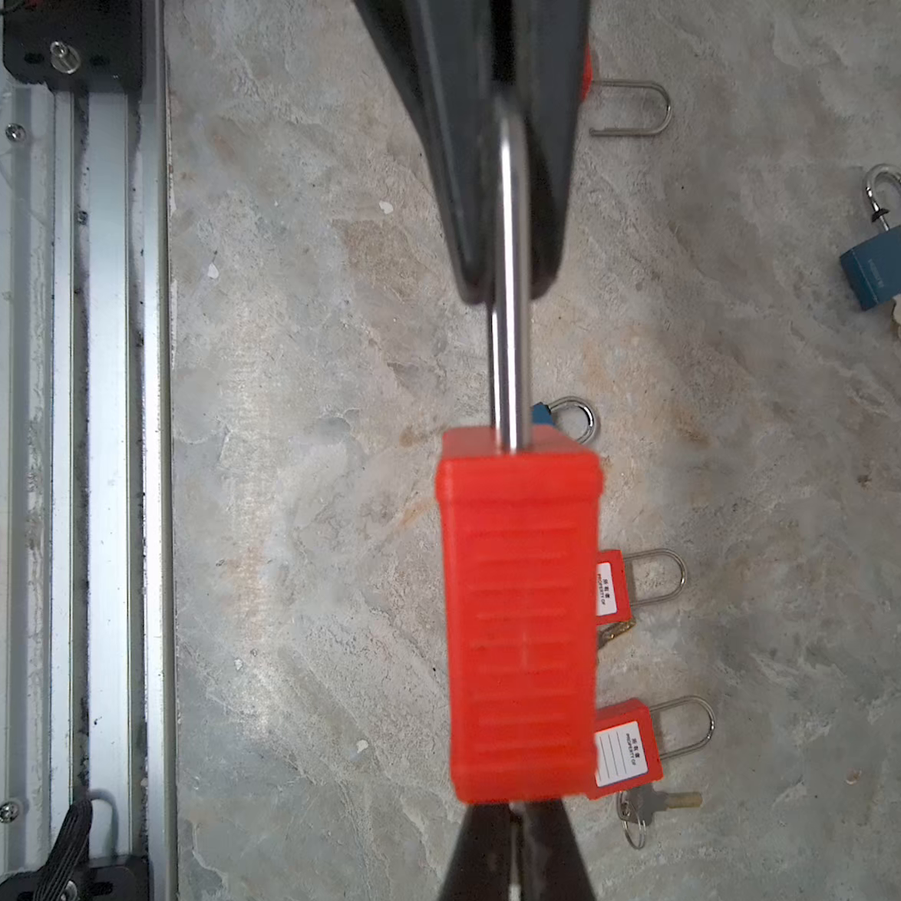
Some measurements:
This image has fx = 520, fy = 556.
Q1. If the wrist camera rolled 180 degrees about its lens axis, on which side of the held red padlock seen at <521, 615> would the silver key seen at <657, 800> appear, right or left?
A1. left

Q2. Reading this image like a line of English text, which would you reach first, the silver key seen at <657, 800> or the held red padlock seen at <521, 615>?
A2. the held red padlock

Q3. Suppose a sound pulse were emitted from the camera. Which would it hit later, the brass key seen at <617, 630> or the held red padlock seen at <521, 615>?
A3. the brass key

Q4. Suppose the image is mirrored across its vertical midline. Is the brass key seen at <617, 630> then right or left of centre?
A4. left

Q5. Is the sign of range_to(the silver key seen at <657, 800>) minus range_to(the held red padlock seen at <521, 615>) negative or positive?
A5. positive

